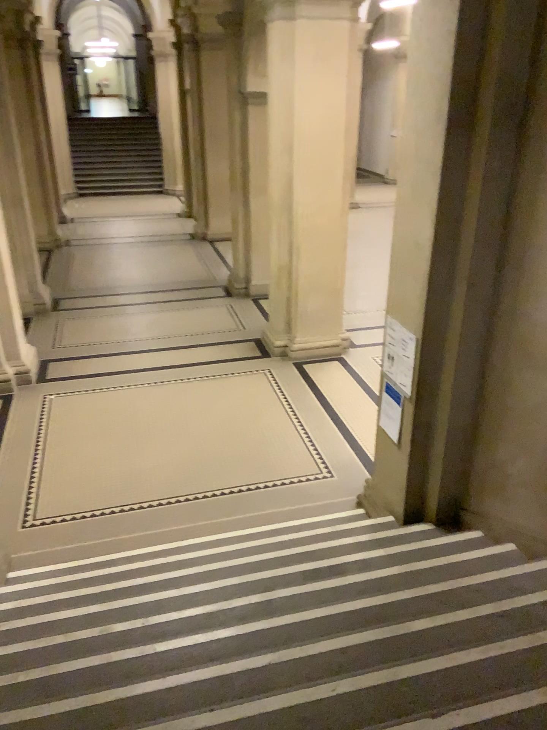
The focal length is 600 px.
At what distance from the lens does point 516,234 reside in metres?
3.31

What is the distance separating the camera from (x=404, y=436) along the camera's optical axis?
4.18m

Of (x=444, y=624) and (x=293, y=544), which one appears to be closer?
(x=444, y=624)

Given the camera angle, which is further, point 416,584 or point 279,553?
point 279,553

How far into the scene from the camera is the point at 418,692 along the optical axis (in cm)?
215

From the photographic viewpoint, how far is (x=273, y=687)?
227cm

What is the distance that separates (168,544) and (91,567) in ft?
1.97

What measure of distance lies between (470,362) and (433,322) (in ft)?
1.11

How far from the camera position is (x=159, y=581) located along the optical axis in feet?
12.1

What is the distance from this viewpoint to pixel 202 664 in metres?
2.54

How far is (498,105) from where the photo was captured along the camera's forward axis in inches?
124

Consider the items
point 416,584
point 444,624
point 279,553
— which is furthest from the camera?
point 279,553

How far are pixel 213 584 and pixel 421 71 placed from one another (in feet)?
10.4

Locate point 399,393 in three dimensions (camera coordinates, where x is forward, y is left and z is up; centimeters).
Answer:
(413, -87, -25)

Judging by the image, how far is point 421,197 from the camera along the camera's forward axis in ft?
12.0

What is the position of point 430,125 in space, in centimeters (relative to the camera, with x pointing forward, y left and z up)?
(348, -91, 134)

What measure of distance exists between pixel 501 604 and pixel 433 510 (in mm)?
1390

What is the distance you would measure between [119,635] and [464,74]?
3.39 m

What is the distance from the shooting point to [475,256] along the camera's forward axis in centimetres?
350

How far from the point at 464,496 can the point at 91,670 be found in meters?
2.59

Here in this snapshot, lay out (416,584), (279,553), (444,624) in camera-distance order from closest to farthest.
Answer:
(444,624)
(416,584)
(279,553)

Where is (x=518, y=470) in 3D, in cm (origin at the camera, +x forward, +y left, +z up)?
(344, -141, -65)
